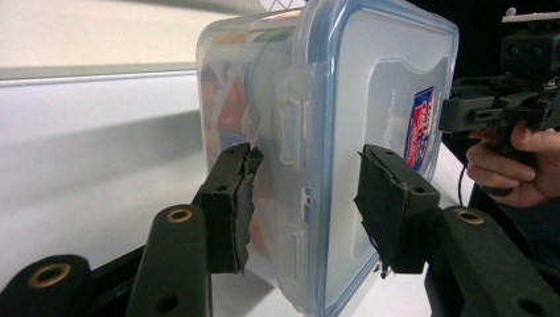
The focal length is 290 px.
farther one between pixel (543, 102) and the box at (297, 99): Pixel (543, 102).
pixel (453, 291) depth (from camera): 0.065 m.
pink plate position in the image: Not in view.
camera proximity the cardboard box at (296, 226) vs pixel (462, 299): No cardboard box in view.
